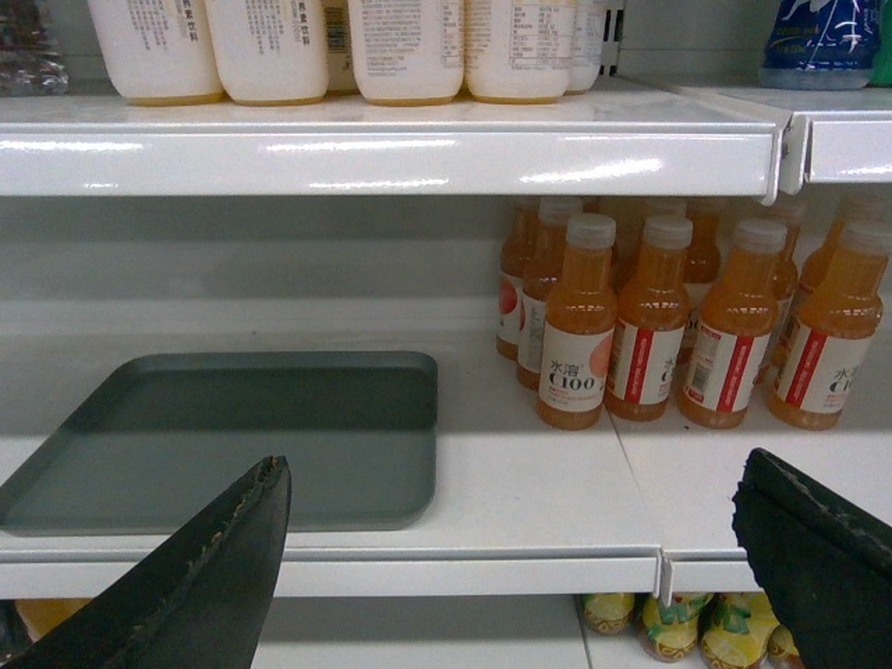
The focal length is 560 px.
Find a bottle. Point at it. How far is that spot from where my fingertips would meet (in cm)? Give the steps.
Where the fingertips would meet: at (507, 470), depth: about 10.1 cm
Bottle: at (739, 312), depth: about 48.6 cm
Forward = object depth - fingertip depth = 48.6 - 10.1 = 38.5 cm
Right of the fingertips: about 23.6 cm
Down from the fingertips: about -5.0 cm
Distance = sqrt(forward^2 + right^2 + down^2) = sqrt(38.5^2 + 23.6^2 + (-5.0)^2) = 45.4 cm
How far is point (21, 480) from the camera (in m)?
0.466
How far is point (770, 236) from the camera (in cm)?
46.1
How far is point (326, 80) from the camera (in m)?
0.334
